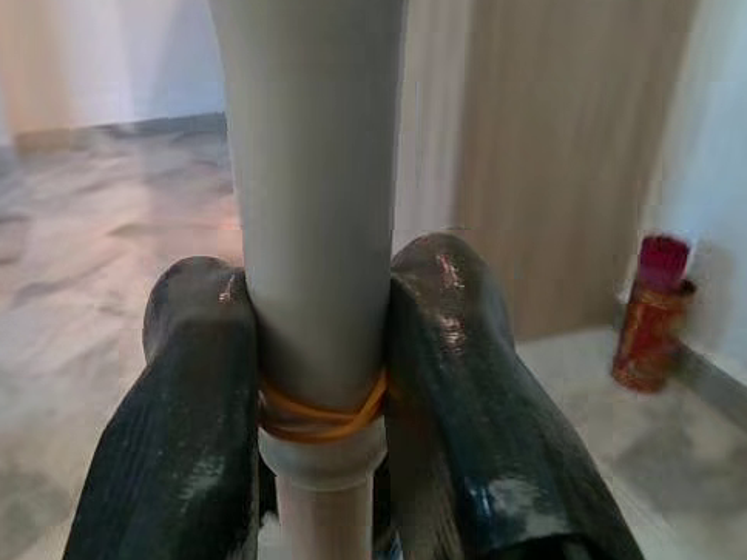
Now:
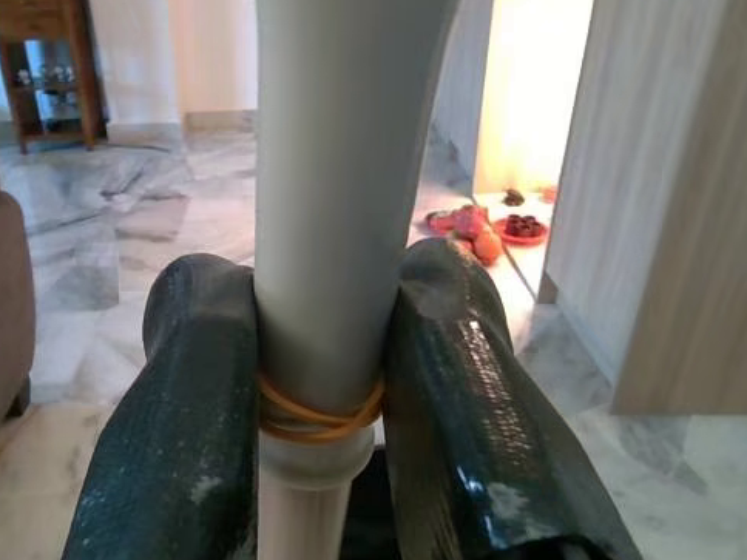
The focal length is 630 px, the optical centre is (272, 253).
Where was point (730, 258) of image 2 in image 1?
[508, 213]
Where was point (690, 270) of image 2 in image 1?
[481, 226]
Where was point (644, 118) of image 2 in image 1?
[431, 104]
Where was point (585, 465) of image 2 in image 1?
on the gripper
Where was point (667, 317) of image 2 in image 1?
hidden
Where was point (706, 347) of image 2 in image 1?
[501, 289]
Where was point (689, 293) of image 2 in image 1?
[482, 246]
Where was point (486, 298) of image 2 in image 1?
on the gripper
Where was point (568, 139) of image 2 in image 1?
hidden
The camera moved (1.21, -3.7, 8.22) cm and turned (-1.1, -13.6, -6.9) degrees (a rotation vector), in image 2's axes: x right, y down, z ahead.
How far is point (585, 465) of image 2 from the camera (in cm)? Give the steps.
Match in image 1: it moves with the camera, so can't triangulate
Depth ≈ 7.8 cm
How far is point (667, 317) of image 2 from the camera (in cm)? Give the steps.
Match in image 1: hidden, so can't triangulate
Depth ≈ 105.4 cm
